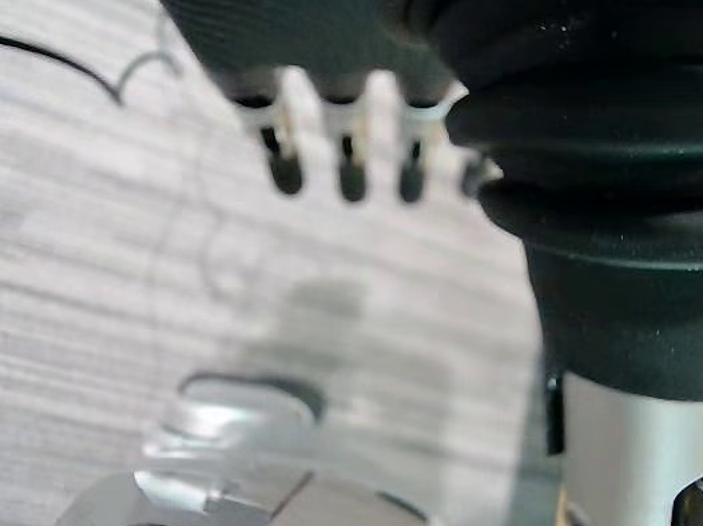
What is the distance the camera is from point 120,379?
51.4 centimetres

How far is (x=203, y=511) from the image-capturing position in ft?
0.495

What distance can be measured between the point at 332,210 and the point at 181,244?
0.223 meters

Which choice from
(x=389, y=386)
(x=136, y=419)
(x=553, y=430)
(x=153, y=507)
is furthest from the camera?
(x=389, y=386)

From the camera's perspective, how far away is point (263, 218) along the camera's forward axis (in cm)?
60.4

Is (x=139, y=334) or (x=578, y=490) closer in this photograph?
(x=578, y=490)

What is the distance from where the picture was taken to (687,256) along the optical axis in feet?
0.164

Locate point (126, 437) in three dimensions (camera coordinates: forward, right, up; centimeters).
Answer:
(50.4, -27.7, -21.6)

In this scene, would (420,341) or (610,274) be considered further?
(420,341)

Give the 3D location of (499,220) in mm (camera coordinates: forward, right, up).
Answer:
(76, 28, 8)

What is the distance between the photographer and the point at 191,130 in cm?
60.3

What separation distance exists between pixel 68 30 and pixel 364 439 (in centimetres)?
70.9

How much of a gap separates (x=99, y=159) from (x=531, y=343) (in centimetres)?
71.6

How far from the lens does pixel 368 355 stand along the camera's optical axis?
60.5 centimetres

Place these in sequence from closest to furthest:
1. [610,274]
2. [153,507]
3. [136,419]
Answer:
[610,274] < [153,507] < [136,419]

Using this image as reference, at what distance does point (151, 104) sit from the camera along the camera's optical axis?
1.953 ft

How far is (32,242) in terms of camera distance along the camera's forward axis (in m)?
0.521

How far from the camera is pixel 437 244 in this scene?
2.214 feet

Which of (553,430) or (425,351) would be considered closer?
(553,430)

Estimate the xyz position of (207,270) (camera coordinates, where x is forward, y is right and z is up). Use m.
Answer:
(0.569, -0.198, -0.011)

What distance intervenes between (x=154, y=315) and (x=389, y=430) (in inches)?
14.41

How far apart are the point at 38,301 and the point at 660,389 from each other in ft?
2.041

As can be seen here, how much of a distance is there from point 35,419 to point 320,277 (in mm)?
385
